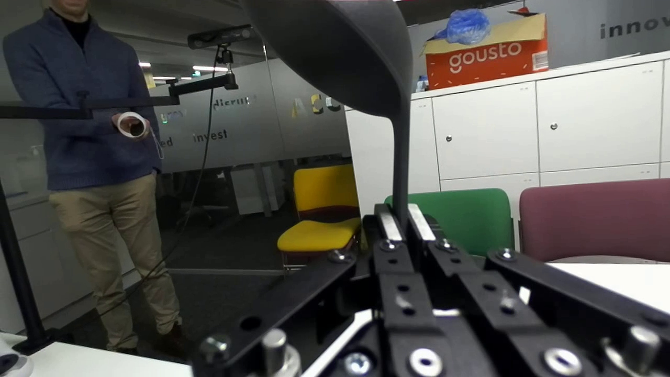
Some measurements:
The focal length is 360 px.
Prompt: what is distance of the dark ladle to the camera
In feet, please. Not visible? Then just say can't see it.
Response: 0.5 ft

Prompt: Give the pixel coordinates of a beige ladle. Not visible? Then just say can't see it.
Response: can't see it

